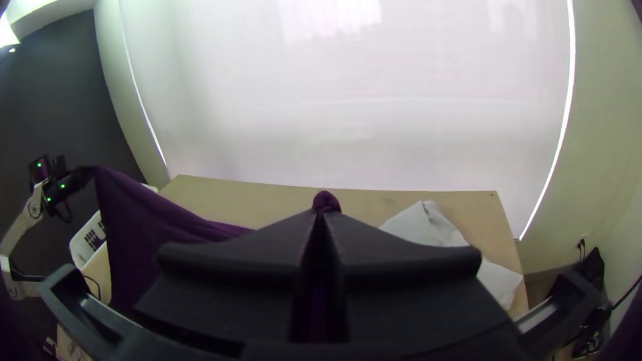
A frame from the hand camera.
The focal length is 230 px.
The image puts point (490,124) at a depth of 53 cm.
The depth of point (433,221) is 40 cm.
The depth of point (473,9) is 39 cm.
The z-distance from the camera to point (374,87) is 59 cm.
